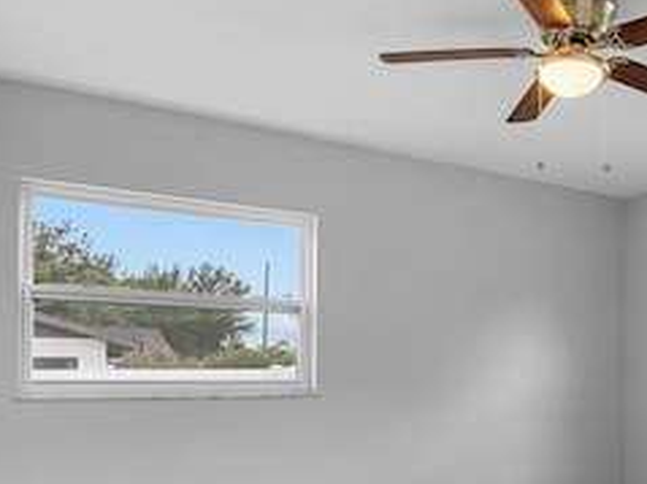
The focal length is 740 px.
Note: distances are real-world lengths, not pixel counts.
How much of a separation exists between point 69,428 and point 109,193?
1.09 metres

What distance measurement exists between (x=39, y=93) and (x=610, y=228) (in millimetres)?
3408

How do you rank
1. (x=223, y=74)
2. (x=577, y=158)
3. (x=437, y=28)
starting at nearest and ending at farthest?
1. (x=437, y=28)
2. (x=223, y=74)
3. (x=577, y=158)

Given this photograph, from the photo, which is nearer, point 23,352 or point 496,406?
point 23,352

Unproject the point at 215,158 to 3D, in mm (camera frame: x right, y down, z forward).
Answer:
(-482, -381, 4002)

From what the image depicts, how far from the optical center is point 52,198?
12.5ft

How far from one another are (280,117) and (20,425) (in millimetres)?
1835

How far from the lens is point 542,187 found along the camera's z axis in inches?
188

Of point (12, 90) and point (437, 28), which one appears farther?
point (12, 90)

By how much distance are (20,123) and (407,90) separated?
1670 millimetres

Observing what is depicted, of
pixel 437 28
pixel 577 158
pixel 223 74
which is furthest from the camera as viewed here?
pixel 577 158

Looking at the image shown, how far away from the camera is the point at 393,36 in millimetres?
2964

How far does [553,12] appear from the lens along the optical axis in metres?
2.07

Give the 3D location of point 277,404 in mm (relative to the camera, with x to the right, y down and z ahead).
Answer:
(-219, 851, 3909)

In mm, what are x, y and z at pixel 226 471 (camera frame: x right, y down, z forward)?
(-465, 1153, 3750)

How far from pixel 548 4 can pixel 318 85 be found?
1573 millimetres

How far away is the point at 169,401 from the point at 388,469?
123 centimetres

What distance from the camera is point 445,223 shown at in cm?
447

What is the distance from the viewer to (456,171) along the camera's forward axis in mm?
4550

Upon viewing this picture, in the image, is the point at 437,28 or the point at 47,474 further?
the point at 47,474

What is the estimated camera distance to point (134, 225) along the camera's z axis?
3902mm

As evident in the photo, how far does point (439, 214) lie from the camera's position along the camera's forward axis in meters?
4.46

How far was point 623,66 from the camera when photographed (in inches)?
95.5
